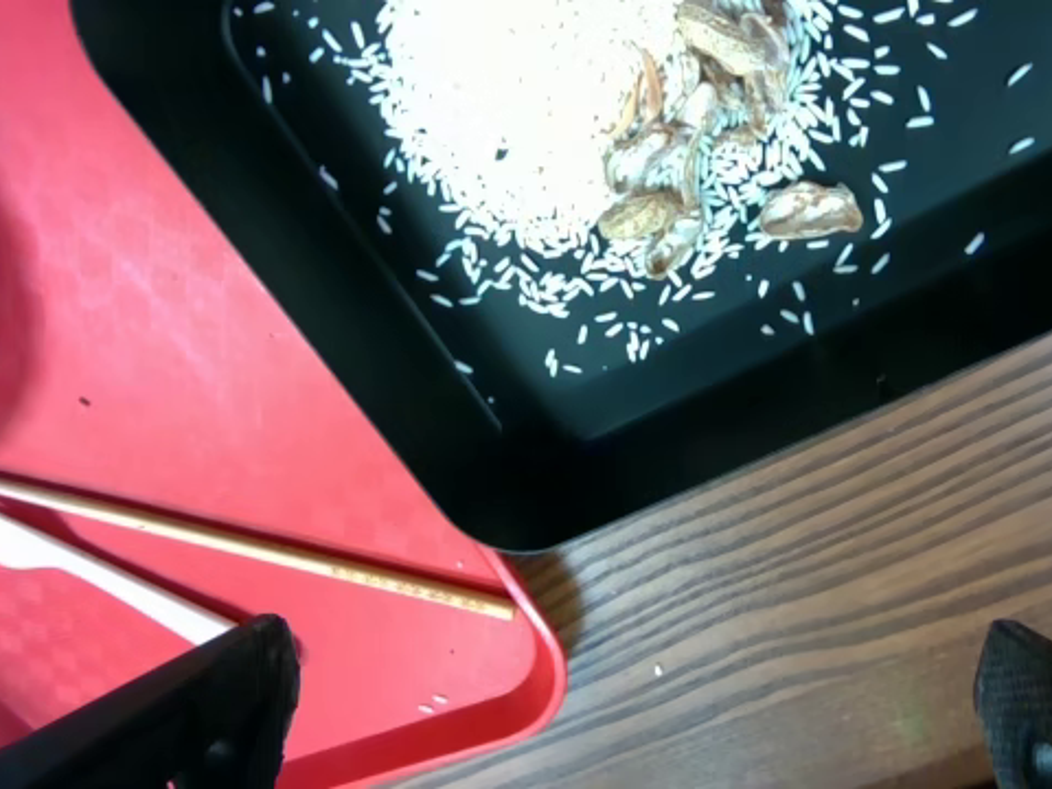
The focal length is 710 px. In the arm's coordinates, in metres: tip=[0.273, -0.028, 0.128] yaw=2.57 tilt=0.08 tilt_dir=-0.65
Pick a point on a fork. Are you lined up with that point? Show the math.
Fork: at (12, 544)
Where the gripper would land: (674, 326)
Gap right in the image: about -0.266 m
Gap up in the image: about -0.104 m
Image right, in the arm's axes = (cos(yaw), sin(yaw)) = (cos(2.57), sin(2.57)) = (-0.841, 0.541)
Image up, in the arm's axes = (-sin(yaw), cos(yaw)) = (-0.541, -0.841)
Move = gap right * image right + gap up * image up = -0.266 * (-0.841, 0.541) + (-0.104) * (-0.541, -0.841) = (0.280, -0.056) m
Target = tip + move = (0.273, -0.028) + (0.280, -0.056) = (0.553, -0.084) m
Length of the move = sqrt(0.280^2 + (-0.056)^2) = 0.286 m
Lined up (within 0.02 m)? 0.286 >= 0.02, so no
